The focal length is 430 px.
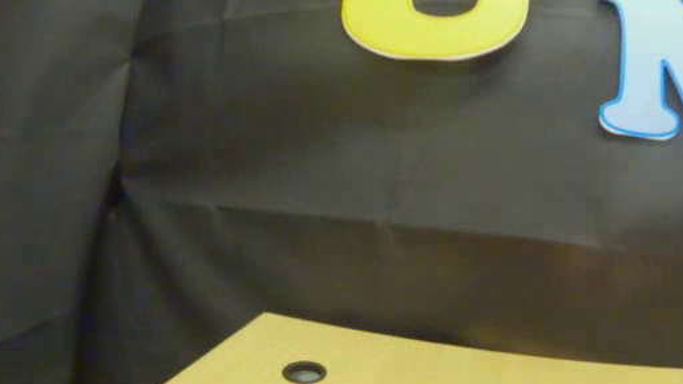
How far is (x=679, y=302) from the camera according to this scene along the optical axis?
37.2cm

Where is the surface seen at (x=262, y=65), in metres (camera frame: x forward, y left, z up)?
(0.586, 0.118, 0.209)

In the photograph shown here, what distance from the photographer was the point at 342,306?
56.2 centimetres

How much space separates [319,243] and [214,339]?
0.286m

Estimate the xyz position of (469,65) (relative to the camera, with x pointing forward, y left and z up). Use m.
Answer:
(0.488, -0.149, 0.182)

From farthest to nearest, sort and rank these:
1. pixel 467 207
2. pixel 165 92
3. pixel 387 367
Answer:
pixel 165 92 → pixel 467 207 → pixel 387 367

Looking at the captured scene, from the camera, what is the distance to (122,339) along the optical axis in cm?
72.3

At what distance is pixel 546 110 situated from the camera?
0.450 m

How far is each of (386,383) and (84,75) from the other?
67.5 cm

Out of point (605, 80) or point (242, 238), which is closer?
point (605, 80)

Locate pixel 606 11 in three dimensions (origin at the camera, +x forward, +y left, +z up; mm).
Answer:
(419, -312, 281)

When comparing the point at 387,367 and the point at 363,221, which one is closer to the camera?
the point at 387,367

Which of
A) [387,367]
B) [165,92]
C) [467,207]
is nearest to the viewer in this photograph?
[387,367]

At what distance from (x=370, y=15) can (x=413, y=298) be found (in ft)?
1.405

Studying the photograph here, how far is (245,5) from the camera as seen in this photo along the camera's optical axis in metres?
0.591

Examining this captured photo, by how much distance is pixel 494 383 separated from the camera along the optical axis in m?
0.339

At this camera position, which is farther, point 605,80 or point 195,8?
point 195,8

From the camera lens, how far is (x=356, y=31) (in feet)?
1.743

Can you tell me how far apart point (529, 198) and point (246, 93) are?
1.370ft

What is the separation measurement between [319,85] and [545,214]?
0.345m

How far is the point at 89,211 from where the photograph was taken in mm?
638

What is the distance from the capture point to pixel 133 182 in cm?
67.6

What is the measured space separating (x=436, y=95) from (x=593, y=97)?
190mm
